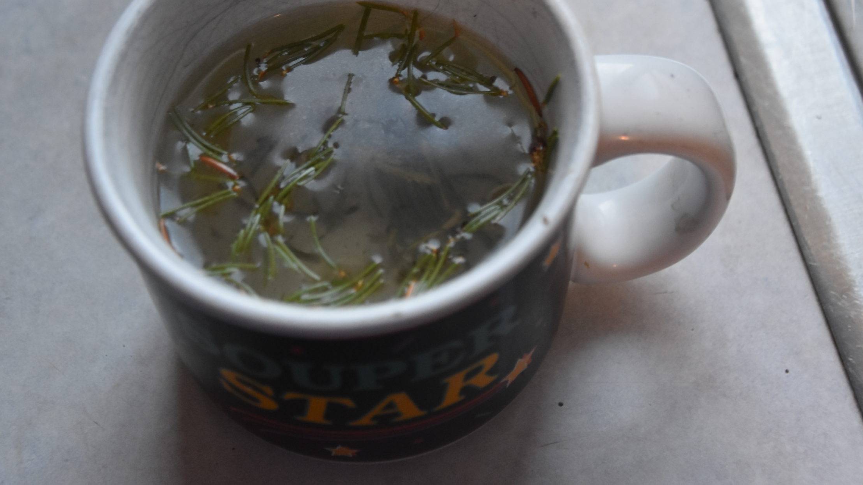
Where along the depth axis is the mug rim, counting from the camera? approximately 26.6 cm
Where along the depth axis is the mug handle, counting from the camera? approximately 33.2 cm
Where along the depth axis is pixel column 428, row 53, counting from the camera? approximately 34.1 cm
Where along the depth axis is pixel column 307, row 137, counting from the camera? approximately 32.7 cm
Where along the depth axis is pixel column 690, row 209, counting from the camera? approximately 32.1 cm
